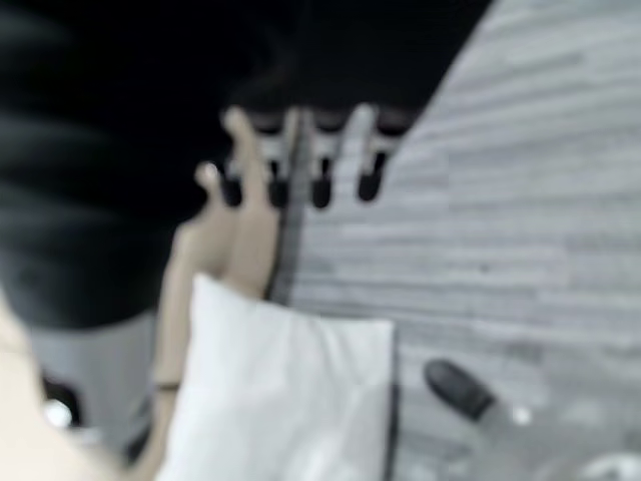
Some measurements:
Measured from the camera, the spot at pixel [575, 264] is 52.5 cm away.
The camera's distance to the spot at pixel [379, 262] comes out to 67.4 cm.
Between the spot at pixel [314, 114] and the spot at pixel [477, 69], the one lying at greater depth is the spot at pixel [477, 69].
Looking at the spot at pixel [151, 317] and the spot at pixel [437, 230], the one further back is the spot at pixel [437, 230].
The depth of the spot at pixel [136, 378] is 9.3 cm.
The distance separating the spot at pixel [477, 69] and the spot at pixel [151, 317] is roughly 85.5 cm.
